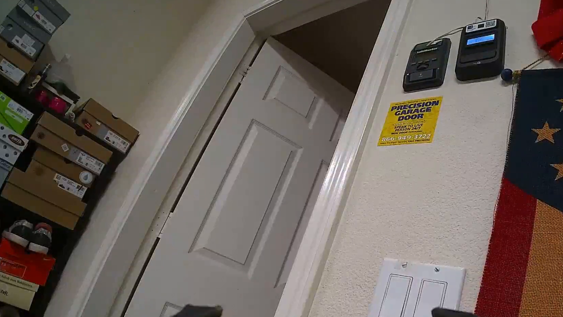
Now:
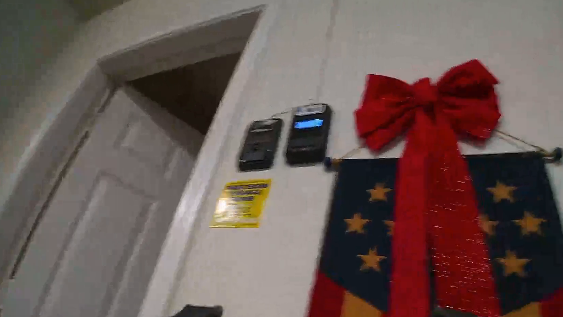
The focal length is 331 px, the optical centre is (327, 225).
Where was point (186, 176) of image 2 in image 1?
[327, 127]
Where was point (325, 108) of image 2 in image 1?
[498, 23]
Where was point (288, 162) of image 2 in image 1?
[459, 79]
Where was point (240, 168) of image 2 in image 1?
[407, 88]
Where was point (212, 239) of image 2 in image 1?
[380, 156]
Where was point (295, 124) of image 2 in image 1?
[465, 41]
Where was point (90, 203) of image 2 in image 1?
[243, 149]
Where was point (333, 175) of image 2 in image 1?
[514, 87]
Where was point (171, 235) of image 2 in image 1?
[337, 154]
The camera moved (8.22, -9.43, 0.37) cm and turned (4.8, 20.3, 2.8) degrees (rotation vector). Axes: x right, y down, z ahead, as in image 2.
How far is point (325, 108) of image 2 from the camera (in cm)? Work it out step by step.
In image 1: (498, 23)
Lens distortion: too large to triangulate
Depth by eye ≈ 63.4 cm
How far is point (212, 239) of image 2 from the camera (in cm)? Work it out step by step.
In image 1: (380, 156)
Lens distortion: small
With the camera's turn undone = (380, 156) rotated by (-4.8, -20.3, -2.8) degrees = (259, 185)
Disparity in y = 185 - 239 = -54 px
Pixels from centre = 185 - 225 = -40 px
Depth = (focal length · move down - pixels from centre · move ahead) / disparity = (331 · (-9.43) - (-40) · 0.37) / (-54) = (-3121.33 - (-14.8)) / (-54) = -3106.53 / (-54) = 57.5 cm
